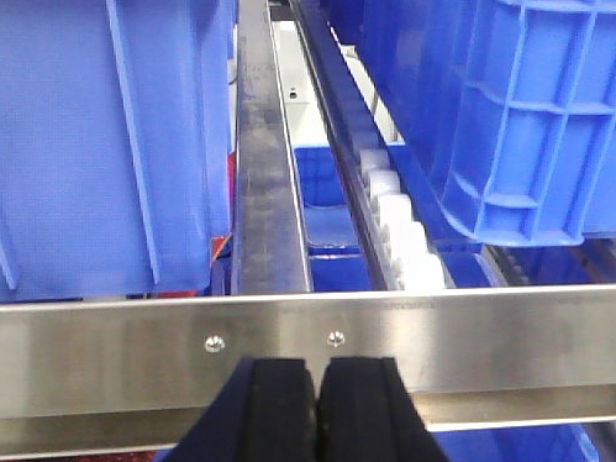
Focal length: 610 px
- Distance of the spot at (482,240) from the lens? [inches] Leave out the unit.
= 13.7
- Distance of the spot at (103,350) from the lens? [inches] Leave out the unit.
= 10.9
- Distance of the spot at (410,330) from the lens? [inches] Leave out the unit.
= 11.2
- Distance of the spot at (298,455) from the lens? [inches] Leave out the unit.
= 3.4
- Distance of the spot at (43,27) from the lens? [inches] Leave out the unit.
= 9.0
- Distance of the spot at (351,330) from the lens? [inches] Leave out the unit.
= 11.2
